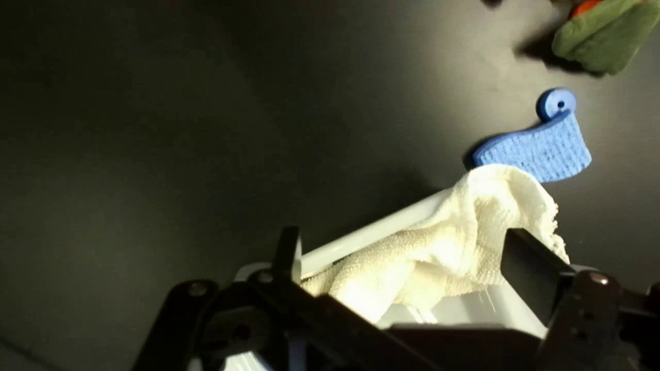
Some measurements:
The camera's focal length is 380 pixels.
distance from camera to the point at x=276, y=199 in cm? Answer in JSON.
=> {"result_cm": 42.9}
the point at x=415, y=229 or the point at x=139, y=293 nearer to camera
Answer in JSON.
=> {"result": "point at x=415, y=229"}
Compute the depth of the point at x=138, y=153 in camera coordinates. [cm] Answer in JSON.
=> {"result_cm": 41.8}
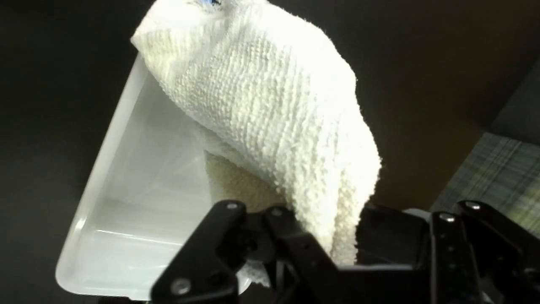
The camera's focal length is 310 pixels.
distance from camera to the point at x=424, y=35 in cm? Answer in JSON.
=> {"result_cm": 49.4}
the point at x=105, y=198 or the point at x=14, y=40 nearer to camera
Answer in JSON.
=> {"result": "point at x=14, y=40"}
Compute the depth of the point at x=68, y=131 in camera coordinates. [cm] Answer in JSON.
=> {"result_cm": 38.3}
